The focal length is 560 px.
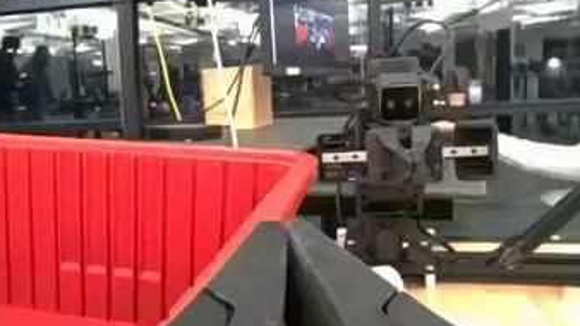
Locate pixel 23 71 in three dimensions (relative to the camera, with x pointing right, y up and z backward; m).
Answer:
(-1.671, 0.574, -3.299)

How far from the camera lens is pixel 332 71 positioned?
4.399 feet

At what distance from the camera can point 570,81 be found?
3.032m

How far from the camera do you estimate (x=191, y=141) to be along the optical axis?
49.47 inches

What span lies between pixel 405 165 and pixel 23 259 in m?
0.424

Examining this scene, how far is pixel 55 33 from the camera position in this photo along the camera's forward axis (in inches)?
127.33

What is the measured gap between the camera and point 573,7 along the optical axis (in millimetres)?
2949

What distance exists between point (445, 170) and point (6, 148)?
1.653ft

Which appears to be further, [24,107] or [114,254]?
[24,107]

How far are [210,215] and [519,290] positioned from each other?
1.366 ft

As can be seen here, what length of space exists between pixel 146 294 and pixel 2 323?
6.36 inches

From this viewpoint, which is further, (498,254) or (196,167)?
(498,254)

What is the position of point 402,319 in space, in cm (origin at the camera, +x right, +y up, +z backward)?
(1.3, -1.9, -6.8)

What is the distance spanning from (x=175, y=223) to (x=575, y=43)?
2965 mm

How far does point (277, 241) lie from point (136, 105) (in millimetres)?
1241

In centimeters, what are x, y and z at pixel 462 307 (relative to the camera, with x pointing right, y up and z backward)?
(19.9, -17.0, -67.8)

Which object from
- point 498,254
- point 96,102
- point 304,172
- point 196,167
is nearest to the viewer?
point 304,172

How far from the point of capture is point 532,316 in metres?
0.651

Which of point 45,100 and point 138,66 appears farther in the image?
point 45,100

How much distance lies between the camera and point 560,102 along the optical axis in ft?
9.960

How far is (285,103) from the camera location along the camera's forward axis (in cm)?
155.6

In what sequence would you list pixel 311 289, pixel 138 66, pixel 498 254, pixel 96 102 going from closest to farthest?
pixel 311 289 → pixel 498 254 → pixel 138 66 → pixel 96 102

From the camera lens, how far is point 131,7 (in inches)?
48.55
